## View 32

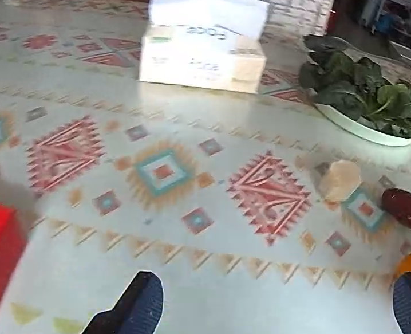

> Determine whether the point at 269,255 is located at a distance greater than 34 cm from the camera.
No.
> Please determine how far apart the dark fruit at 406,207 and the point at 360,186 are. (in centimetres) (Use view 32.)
5.4 cm.
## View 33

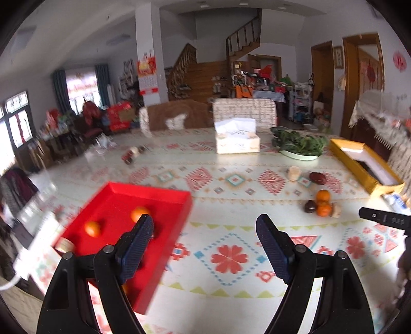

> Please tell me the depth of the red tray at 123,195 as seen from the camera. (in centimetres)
35.7 cm.
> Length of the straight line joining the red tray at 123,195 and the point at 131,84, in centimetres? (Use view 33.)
295.0 cm.
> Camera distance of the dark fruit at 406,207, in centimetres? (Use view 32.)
27.5 cm.
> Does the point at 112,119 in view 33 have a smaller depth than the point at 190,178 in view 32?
No.
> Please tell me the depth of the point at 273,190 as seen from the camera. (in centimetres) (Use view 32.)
29.8 cm.
